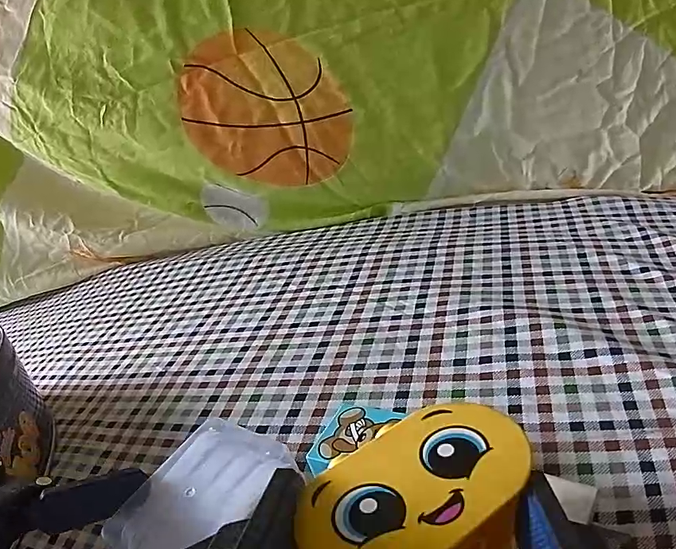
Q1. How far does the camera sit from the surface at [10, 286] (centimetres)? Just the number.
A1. 54.2

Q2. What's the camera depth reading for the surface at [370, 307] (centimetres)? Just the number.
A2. 32.1

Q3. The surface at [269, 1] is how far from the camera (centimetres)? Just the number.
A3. 36.7

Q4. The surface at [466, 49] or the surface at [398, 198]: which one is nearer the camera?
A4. surface at [466, 49]

